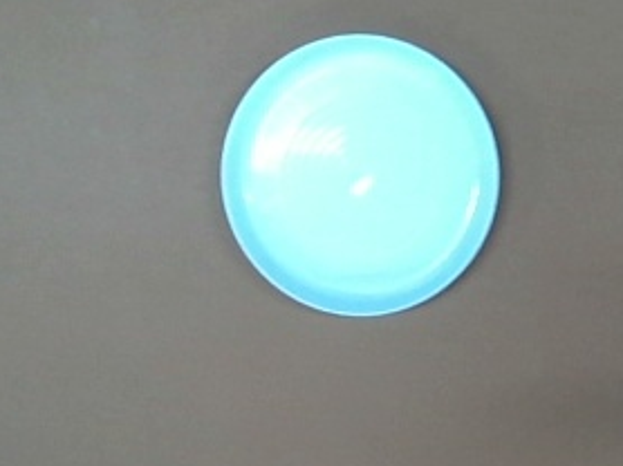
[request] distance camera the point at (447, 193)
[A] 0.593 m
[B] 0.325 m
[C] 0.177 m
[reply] A
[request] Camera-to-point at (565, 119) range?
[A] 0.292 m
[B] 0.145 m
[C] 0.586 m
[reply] C
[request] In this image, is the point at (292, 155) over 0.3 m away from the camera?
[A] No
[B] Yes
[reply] B
